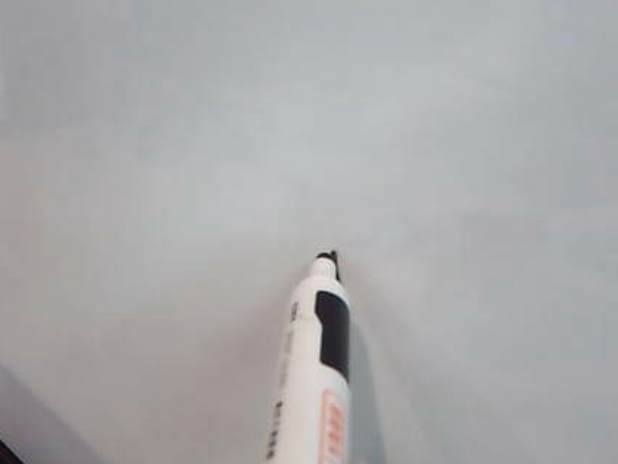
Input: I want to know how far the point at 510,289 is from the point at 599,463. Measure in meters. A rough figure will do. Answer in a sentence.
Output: Taking depth into account, the point at 510,289 and the point at 599,463 are 0.04 meters apart.
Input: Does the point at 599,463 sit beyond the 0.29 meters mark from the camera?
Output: no
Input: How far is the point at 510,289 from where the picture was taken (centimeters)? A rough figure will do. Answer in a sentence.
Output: The z-distance from the camera to the point at 510,289 is 15 centimeters.
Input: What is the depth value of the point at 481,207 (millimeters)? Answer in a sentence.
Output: The point at 481,207 has a depth from the camera of 152 millimeters.
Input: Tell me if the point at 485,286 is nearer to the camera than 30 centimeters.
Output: yes
